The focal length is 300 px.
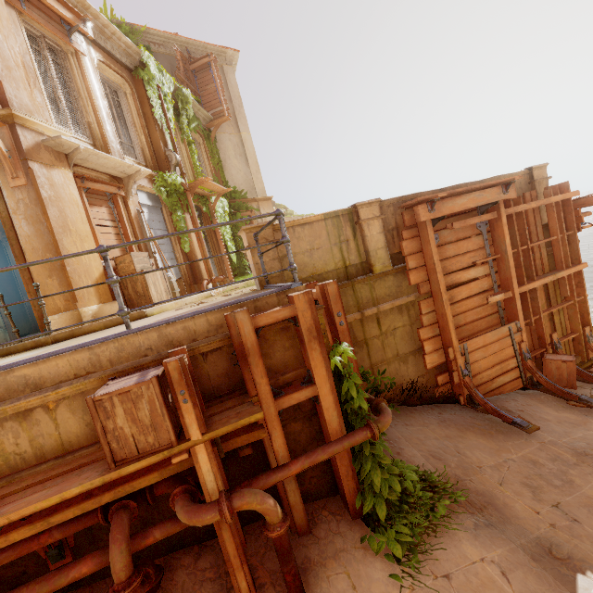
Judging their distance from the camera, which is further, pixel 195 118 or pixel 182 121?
pixel 195 118

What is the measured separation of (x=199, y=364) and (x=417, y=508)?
3286 millimetres

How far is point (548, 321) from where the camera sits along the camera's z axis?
304 inches

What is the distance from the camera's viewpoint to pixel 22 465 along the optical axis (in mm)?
2900

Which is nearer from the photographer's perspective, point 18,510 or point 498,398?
point 18,510

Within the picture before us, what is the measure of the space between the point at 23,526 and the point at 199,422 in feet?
5.74

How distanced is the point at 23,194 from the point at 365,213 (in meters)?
7.09

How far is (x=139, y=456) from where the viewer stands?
8.55ft

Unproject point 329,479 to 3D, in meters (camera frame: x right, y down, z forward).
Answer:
(0.43, 2.42, 3.92)

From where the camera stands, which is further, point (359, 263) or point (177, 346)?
point (359, 263)

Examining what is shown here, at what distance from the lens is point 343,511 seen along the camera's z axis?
377cm

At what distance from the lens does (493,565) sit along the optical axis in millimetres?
3189

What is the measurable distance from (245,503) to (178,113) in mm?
15779

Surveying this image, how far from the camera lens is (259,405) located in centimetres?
336

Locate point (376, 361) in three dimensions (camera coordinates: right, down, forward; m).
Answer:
(1.70, 1.39, 6.29)

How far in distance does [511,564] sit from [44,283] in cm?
889

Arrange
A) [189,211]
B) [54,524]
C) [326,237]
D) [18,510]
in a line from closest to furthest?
[18,510] < [54,524] < [326,237] < [189,211]

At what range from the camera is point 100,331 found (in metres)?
5.81

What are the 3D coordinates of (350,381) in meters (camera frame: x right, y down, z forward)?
(0.67, 1.04, 3.65)

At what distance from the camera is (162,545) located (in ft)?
10.8

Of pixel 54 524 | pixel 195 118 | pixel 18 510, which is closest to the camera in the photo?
pixel 18 510

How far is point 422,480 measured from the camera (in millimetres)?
4215

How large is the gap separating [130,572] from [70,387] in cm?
174
